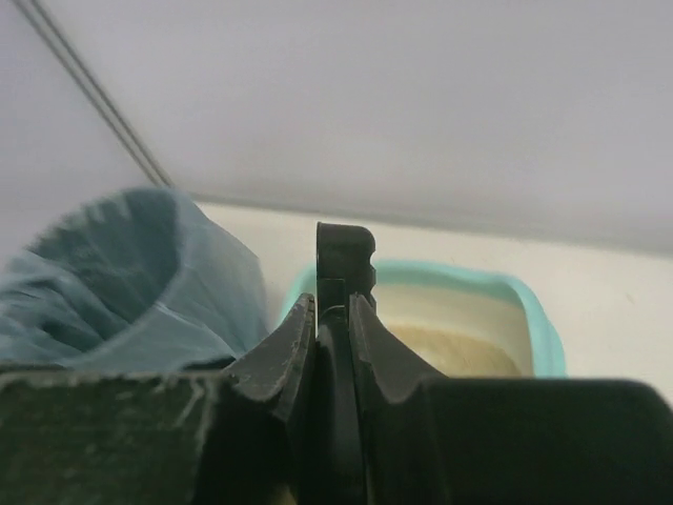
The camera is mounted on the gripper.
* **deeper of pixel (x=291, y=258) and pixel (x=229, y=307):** Pixel (x=291, y=258)
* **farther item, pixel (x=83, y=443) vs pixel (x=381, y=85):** Pixel (x=381, y=85)
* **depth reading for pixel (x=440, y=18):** 0.46 m
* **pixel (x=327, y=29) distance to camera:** 0.51 m
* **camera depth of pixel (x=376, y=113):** 0.59 m
